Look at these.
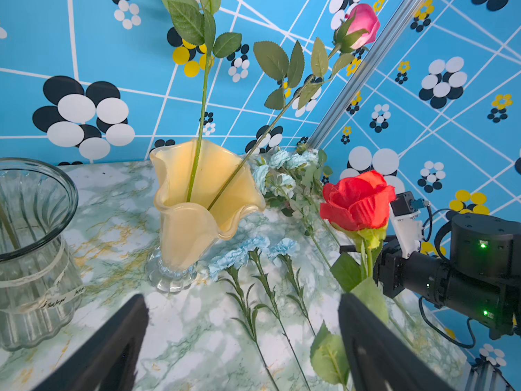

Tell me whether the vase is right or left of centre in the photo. left
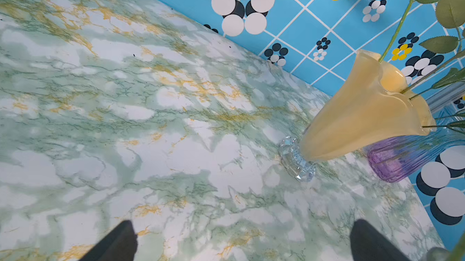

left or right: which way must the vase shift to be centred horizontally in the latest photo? left
